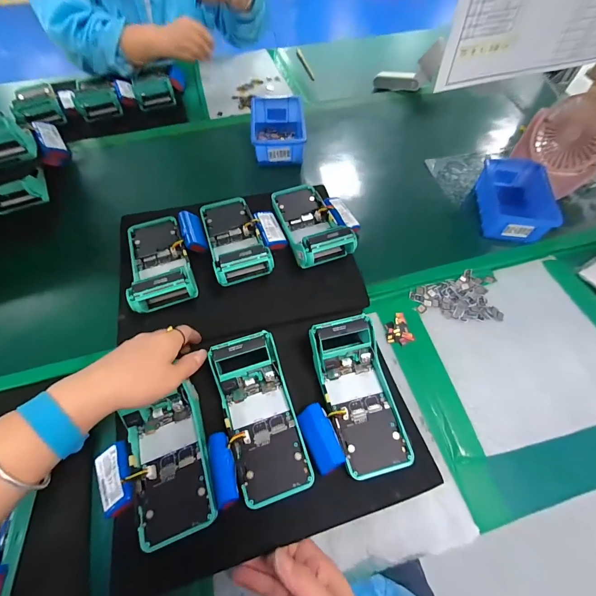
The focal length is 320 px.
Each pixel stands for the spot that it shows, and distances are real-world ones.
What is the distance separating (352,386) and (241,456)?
0.492 feet

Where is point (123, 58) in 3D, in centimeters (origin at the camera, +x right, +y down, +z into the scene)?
(-37.0, -50.9, 69.7)

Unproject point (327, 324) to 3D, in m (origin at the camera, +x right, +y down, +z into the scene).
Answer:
(0.036, 0.032, 0.382)

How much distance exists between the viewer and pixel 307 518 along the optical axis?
1.020ft

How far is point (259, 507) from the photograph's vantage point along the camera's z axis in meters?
0.311

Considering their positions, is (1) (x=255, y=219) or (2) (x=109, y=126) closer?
(1) (x=255, y=219)

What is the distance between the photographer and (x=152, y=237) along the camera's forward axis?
499 millimetres

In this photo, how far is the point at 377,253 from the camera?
0.571 metres

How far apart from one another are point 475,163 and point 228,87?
0.591m

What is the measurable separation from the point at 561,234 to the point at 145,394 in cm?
64.5

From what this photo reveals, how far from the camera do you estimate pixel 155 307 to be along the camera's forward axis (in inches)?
17.28

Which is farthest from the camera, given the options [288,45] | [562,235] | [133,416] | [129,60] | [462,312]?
[288,45]

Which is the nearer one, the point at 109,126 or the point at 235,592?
the point at 235,592

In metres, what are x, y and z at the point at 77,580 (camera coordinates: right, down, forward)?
(-0.219, 0.282, 0.320)

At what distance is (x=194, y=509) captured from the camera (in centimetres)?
31.4

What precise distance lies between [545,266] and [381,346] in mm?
319

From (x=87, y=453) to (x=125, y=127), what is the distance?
26.12 inches

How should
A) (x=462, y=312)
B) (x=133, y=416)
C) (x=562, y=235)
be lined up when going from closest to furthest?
(x=133, y=416) → (x=462, y=312) → (x=562, y=235)

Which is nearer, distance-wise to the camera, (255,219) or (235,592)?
(235,592)

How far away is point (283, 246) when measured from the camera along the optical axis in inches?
19.43

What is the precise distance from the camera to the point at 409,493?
0.336 metres

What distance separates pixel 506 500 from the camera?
13.81 inches

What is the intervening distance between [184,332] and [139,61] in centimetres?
68.6
